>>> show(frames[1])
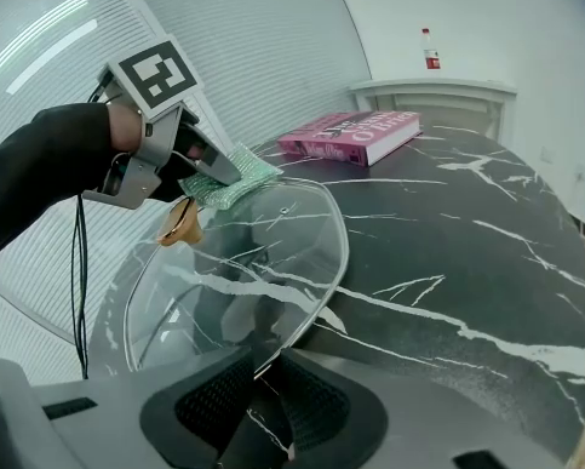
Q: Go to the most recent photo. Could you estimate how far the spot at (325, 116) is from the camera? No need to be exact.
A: Around 41 cm
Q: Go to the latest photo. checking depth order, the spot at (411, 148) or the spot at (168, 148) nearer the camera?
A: The spot at (168, 148)
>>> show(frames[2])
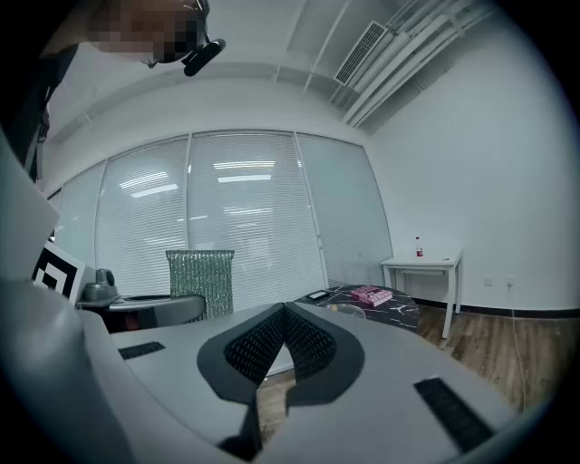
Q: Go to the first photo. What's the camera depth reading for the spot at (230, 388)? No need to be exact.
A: Around 7 cm
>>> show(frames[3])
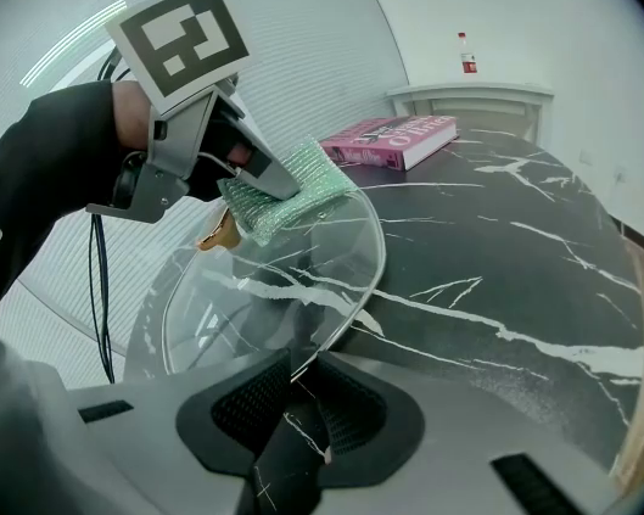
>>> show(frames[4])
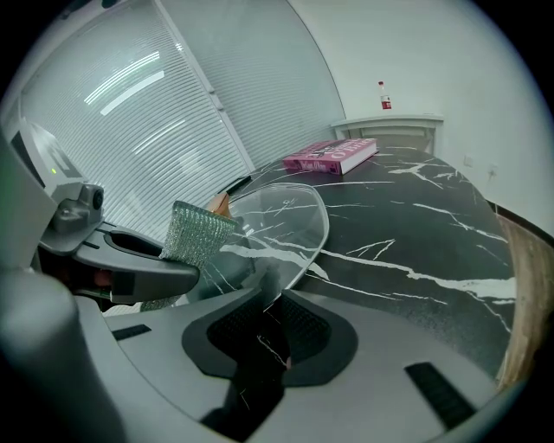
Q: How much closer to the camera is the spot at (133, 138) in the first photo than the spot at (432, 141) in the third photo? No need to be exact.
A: 11 cm
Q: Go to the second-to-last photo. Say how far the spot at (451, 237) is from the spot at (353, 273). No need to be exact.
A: Around 9 cm
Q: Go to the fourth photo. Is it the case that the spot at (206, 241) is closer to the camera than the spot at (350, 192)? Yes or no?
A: Yes
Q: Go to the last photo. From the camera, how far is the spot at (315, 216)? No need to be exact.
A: Around 18 cm
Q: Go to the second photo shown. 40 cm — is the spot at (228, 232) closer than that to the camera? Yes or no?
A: No
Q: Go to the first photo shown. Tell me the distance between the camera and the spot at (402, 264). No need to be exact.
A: Around 12 cm
